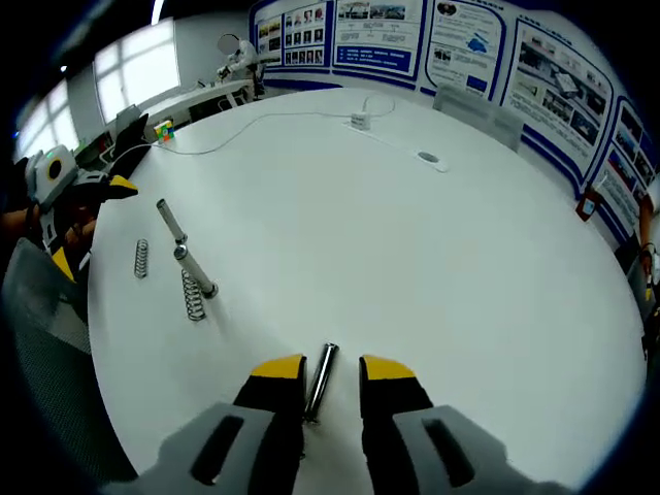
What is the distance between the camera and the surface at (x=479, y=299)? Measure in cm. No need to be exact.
Approx. 17 centimetres.
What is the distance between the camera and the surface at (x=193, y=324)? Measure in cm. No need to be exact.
Approx. 15 centimetres.
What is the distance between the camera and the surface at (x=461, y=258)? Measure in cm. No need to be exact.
Approx. 21 centimetres.
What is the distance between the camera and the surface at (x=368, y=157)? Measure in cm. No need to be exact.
Approx. 33 centimetres.
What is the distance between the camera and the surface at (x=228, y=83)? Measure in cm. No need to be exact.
Approx. 150 centimetres.
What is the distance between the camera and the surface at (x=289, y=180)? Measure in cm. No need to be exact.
Approx. 27 centimetres.
